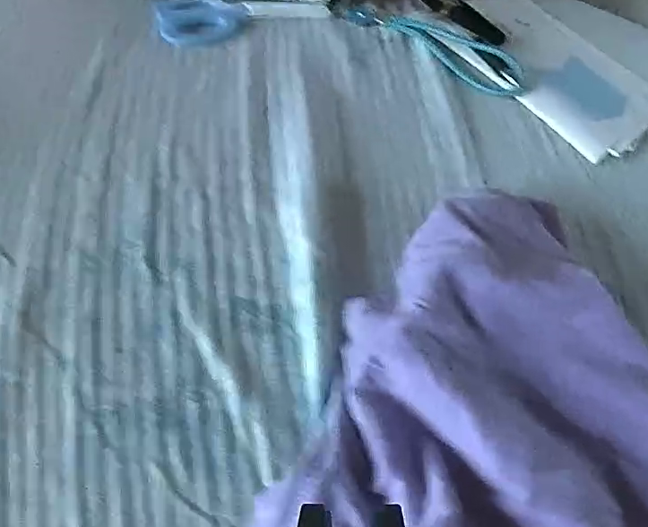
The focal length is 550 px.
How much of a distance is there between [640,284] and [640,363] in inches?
3.93

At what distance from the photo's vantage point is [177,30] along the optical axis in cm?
35.2

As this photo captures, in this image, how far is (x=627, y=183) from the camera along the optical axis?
0.367 m

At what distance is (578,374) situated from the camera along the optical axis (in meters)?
0.223

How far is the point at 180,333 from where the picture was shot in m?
0.230

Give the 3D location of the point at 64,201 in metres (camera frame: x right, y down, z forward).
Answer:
(-0.131, -0.036, 0.260)

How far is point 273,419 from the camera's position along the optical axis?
21.6cm

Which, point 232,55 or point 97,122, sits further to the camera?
point 232,55

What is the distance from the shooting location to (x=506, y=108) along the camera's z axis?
14.85 inches

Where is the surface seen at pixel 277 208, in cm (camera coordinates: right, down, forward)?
(-2.3, -2.8, 28.0)

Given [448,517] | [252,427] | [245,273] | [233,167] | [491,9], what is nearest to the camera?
[448,517]

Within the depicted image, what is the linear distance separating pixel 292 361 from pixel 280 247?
0.060 m

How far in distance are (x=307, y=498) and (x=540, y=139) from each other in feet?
0.968

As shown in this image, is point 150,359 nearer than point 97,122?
Yes

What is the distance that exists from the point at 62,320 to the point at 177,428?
73mm

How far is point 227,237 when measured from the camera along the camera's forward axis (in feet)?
0.865

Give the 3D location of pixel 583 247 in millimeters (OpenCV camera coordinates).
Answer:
(157, -15, 313)

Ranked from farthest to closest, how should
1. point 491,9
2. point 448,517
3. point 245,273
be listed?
1. point 491,9
2. point 245,273
3. point 448,517

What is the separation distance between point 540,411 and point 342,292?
0.342ft

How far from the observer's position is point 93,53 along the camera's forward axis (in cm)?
33.2

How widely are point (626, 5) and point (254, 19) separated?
0.675m

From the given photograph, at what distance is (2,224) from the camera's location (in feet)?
0.805

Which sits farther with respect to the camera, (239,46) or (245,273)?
(239,46)
